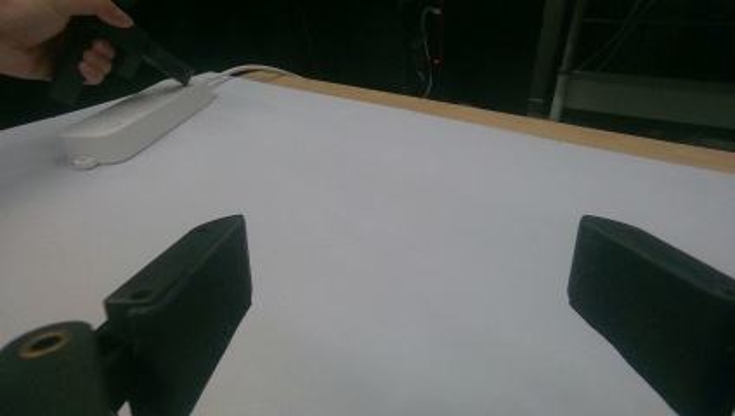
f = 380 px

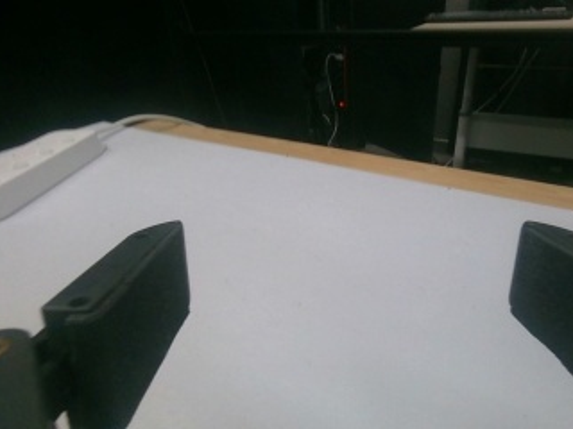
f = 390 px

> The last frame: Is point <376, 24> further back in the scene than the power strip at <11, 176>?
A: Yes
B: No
A: Yes
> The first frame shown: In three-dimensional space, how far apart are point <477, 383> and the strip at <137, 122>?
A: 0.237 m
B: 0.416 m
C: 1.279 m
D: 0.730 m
B: 0.416 m
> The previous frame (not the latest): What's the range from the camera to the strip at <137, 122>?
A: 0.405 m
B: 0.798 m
A: 0.405 m
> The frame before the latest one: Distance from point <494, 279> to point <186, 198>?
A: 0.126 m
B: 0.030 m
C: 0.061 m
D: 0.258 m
D: 0.258 m
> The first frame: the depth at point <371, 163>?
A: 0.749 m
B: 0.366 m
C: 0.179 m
B: 0.366 m
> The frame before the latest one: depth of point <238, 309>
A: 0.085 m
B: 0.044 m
A: 0.085 m
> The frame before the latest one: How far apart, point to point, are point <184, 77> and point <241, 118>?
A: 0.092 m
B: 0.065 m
A: 0.092 m
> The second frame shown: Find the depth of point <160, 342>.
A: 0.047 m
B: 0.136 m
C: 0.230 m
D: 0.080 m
D: 0.080 m
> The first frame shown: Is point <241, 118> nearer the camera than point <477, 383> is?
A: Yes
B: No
B: No
